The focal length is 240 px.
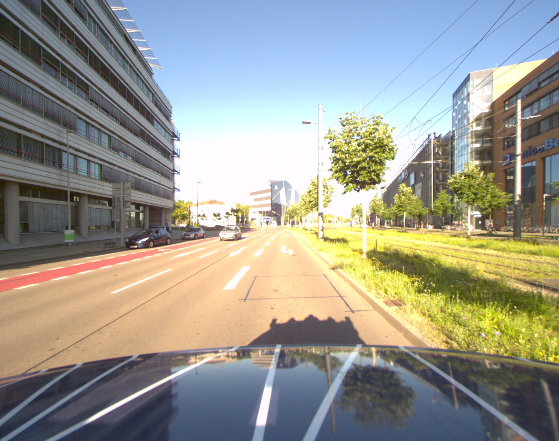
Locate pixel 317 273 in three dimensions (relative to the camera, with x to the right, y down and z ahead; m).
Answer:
(1.24, 1.74, 7.74)

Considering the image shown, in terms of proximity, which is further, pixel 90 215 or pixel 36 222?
pixel 90 215

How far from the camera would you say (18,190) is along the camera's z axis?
15.0 m

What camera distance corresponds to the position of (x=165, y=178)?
37.7m

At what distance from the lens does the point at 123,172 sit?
25.9 meters

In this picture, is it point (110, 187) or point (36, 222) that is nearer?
point (36, 222)

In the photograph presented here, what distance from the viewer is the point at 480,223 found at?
48.0 m

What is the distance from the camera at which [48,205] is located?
17850mm

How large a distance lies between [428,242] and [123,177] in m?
30.6

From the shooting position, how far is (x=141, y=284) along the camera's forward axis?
279 inches

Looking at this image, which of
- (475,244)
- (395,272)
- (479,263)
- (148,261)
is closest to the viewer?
(395,272)

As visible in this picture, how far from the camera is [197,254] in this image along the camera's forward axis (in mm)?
13984

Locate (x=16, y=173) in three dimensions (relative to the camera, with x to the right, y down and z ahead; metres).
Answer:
(-15.83, -2.84, 14.39)

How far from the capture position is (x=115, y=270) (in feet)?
31.3

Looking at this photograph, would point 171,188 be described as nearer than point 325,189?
No

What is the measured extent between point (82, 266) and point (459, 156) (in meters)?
61.8

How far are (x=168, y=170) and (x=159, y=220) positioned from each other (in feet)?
32.9

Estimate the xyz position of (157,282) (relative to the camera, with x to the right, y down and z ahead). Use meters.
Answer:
(-3.72, 1.89, 7.20)

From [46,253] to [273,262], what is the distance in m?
14.9

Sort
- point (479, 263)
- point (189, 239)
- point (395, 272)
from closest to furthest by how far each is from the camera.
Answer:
point (395, 272), point (479, 263), point (189, 239)

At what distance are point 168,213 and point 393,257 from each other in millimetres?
43319

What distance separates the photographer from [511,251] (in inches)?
508

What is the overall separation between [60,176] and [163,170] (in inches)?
798
